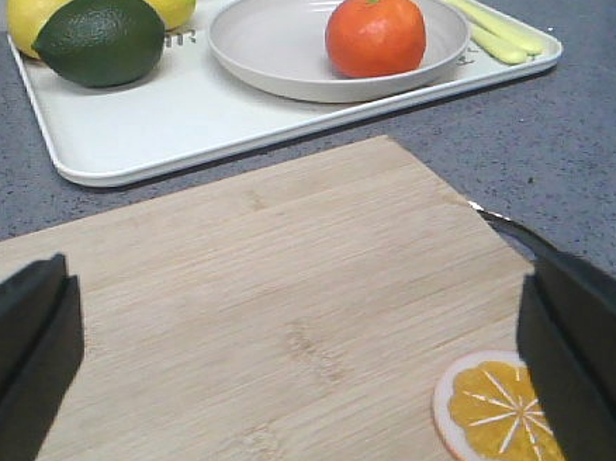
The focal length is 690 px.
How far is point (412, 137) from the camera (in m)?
0.441
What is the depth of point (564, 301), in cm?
9.2
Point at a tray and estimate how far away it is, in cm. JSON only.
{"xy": [187, 117], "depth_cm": 45.8}
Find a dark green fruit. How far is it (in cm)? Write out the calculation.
Position in the image: (103, 40)
Opposite edges: (65, 78), (143, 0)
Size in pixels = √((143 - 65)² + (78 - 0)²) = 110 px
Physical size ≈ 7.5 cm
Distance from the camera = focal length × physical size / size in pixels = 690 × 7.5 / 110 = 47.0 cm
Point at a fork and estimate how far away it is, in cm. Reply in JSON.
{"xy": [512, 47], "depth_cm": 53.4}
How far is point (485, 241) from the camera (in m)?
0.328
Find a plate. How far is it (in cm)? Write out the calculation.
Position in the image: (267, 37)
Opposite edges: (210, 42), (467, 42)
Size in pixels = 467 - 210 = 257 px
Physical size ≈ 19.2 cm
Distance from the camera = focal length × physical size / size in pixels = 690 × 19.2 / 257 = 51.5 cm
